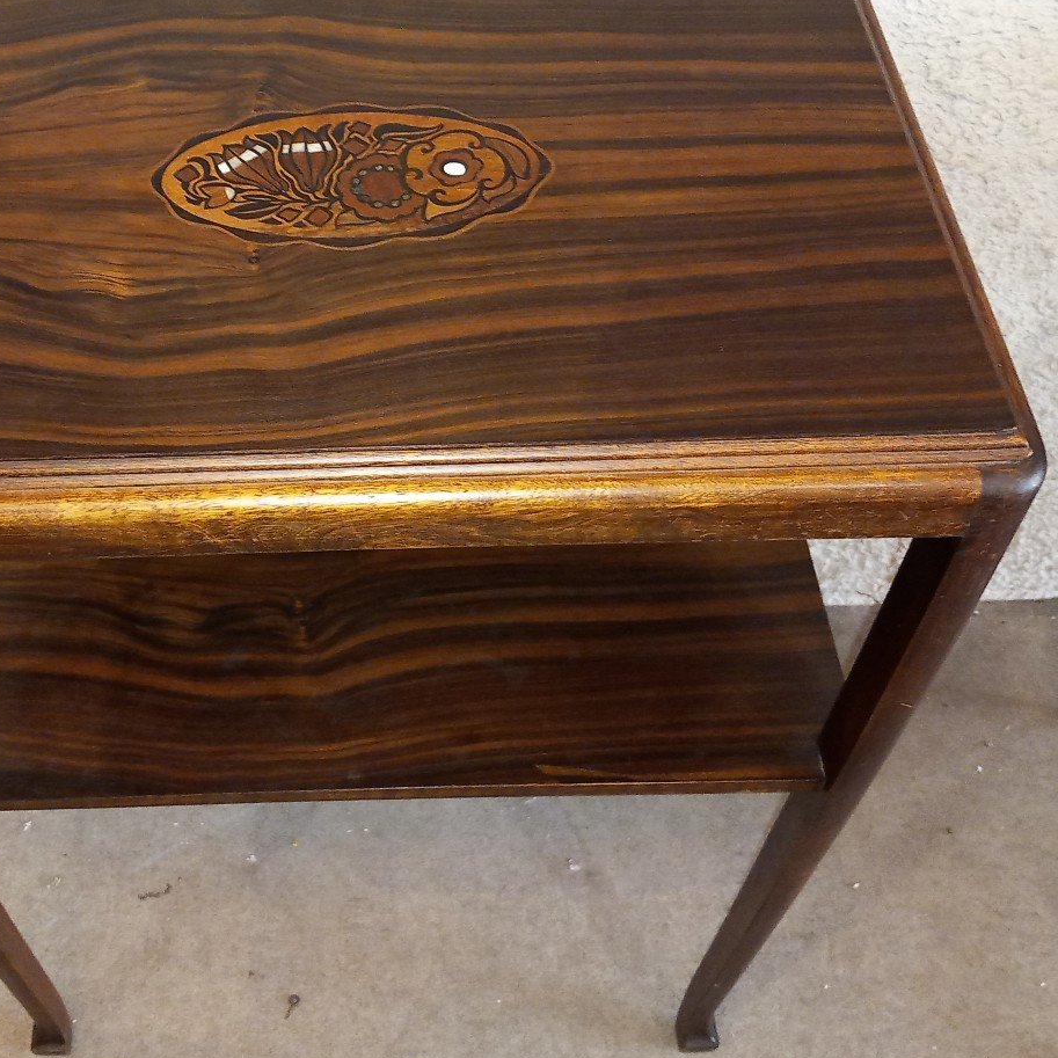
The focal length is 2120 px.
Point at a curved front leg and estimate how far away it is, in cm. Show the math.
Location: (852, 745)
Edge pixels: (681, 1045), (1028, 495)
Size in the image = √((1028 - 681)² + (1045 - 495)²) = 650 px
Physical size ≈ 38.7 cm
Distance = focal length × physical size / size in the image = 2120 × 38.7 / 650 = 126.2 cm
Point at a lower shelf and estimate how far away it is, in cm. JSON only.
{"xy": [367, 675], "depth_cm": 139.3}
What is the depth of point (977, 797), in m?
1.81
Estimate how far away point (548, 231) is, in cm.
119.2
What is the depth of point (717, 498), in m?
1.09
